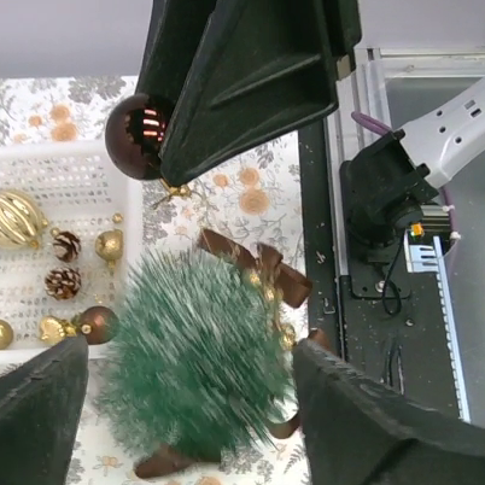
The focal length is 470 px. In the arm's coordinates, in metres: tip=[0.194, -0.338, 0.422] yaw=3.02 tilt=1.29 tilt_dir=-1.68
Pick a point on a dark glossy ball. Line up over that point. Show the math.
Dark glossy ball: pixel (136, 126)
Spot straight below the gripper: (215, 455)
Offset right in the image ≈ -0.023 m
Offset up in the image ≈ 0.098 m
Image right, in the arm's axes = (cos(yaw), sin(yaw)) = (cos(3.02), sin(3.02)) = (-0.993, 0.121)
Image up, in the arm's axes = (-sin(yaw), cos(yaw)) = (-0.121, -0.993)
Move = offset right × image right + offset up × image up = -0.023 × (-0.993, 0.121) + 0.098 × (-0.121, -0.993) = (0.011, -0.100) m
Target = tip + move = (0.194, -0.338) + (0.011, -0.100) = (0.205, -0.438) m
Distance to move = √(0.011² + (-0.100)²) = 0.101 m
Lined up before moving (within 0.02 m)? 0.101 ≥ 0.02, so no
